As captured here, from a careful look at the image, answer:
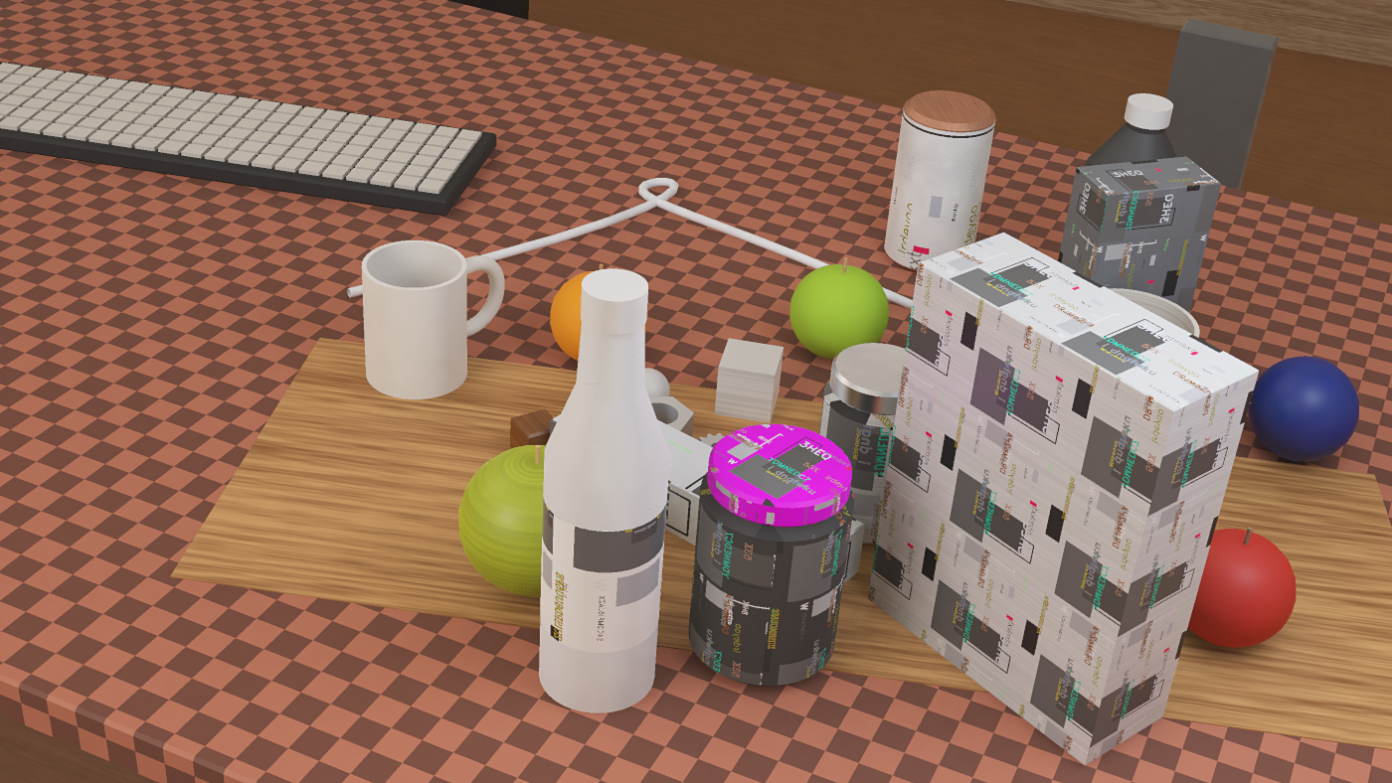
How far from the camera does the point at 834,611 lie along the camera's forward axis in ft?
3.008

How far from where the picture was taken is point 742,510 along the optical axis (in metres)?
0.867

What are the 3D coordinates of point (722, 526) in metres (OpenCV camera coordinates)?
(0.013, 0.066, 0.877)

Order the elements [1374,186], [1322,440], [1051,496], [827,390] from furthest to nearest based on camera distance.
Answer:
[1374,186] > [1322,440] > [827,390] > [1051,496]

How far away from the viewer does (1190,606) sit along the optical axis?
34.75 inches

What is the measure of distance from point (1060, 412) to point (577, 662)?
0.872 feet

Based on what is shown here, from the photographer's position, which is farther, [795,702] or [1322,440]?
[1322,440]

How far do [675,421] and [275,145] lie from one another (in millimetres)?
482

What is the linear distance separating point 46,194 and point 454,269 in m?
0.392

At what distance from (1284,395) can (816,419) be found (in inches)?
11.39

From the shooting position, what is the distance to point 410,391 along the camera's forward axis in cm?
112.7

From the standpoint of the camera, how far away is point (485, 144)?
1.425 metres

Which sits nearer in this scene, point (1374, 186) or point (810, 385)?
point (810, 385)

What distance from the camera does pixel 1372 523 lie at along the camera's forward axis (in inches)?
42.73

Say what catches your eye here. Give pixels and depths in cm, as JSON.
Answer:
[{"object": "cube", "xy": [749, 381], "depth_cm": 112.1}, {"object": "bottle", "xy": [604, 512], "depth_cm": 83.2}]

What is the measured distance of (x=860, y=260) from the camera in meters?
1.329

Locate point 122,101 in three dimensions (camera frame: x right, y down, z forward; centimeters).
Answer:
(-46.3, -23.4, 144.0)

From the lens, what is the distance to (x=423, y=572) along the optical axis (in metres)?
0.985
